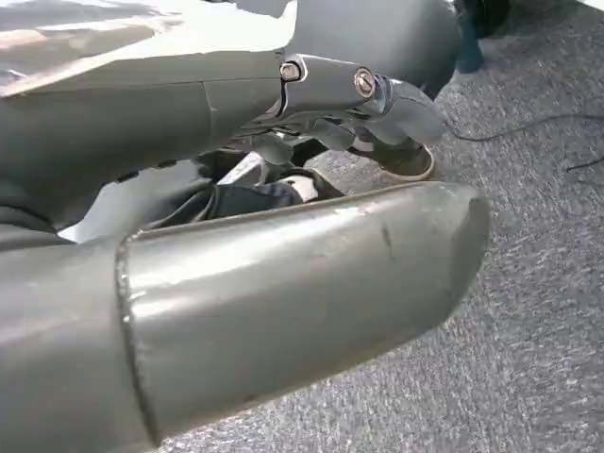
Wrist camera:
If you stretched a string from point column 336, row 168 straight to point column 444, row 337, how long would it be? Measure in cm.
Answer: Around 58.8 cm, point to point.
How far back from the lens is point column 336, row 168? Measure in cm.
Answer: Maybe 115.1 cm.
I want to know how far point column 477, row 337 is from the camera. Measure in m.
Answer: Around 0.687 m.
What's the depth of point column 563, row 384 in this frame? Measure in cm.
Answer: Close to 57.2 cm.
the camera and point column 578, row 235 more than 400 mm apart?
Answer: Yes.
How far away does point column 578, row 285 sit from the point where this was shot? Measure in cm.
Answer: 63.2 cm or so.
